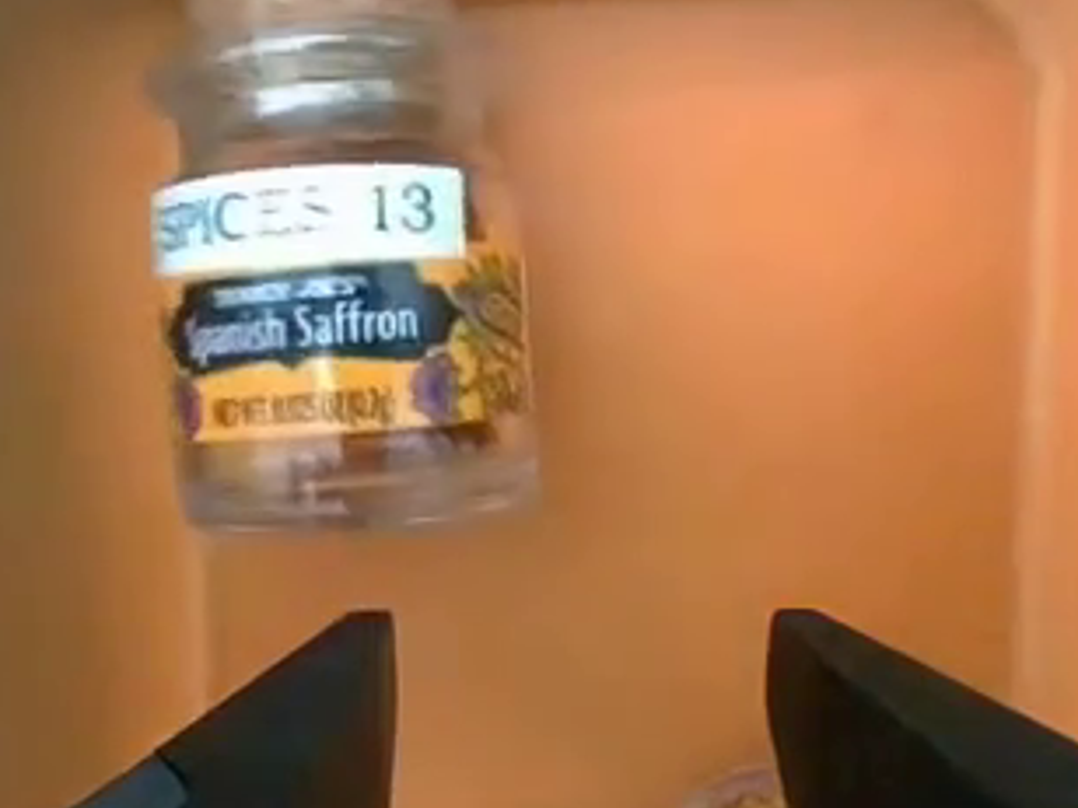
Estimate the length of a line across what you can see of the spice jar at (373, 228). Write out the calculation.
Physical size ≈ 3.7 cm
Opposite edges: (154, 253), (506, 213)
Size in the image = sqrt((506 - 154)^2 + (253 - 213)^2) = 354 px
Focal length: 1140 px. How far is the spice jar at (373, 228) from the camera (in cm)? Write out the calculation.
Distance = focal length * physical size / size in the image = 1140 * 3.7 / 354 = 11.9 cm
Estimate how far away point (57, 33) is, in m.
0.131
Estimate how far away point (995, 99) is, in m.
0.138
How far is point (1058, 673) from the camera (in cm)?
14.5
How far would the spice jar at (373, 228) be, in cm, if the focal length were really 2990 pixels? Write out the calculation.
Distance = focal length * physical size / size in the image = 2990 * 3.7 / 354 = 31.3 cm
